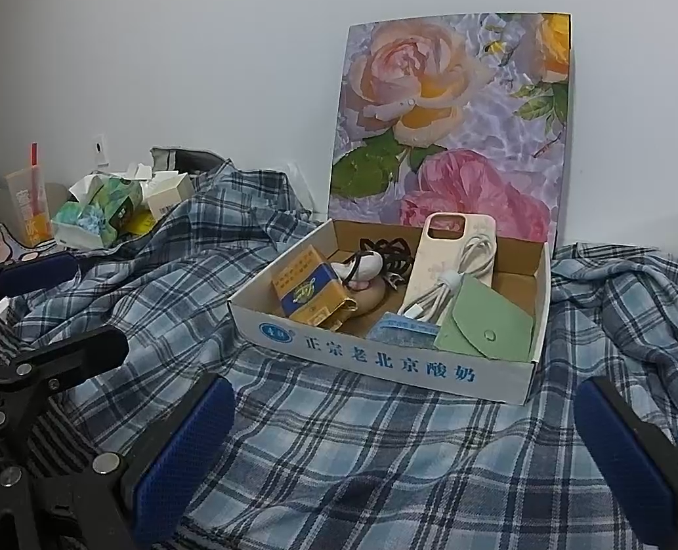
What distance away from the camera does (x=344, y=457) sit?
22.4 centimetres

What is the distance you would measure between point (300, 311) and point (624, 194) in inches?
16.78

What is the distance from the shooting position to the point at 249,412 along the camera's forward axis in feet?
0.88

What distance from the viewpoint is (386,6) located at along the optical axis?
1.551 feet

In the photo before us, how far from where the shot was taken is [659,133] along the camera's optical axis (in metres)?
0.36

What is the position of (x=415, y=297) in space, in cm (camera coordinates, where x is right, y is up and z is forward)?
(6.3, -1.9, 33.3)

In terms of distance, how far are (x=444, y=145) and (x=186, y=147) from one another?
0.57m

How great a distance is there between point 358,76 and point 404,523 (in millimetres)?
505

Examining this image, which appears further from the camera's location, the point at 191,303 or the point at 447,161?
the point at 447,161

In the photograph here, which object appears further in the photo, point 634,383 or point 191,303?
point 191,303

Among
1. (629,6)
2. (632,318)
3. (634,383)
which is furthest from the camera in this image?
(629,6)

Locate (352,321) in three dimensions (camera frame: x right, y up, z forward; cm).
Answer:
(1.1, -4.1, 35.1)

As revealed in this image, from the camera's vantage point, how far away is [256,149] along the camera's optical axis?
691 millimetres

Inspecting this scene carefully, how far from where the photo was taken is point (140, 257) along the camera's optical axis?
45.1 centimetres

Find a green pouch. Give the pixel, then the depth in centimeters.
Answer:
(485,328), 27.4 centimeters

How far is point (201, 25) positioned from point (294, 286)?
62.1 cm

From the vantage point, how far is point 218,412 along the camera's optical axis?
0.10 m

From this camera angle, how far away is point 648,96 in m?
0.35
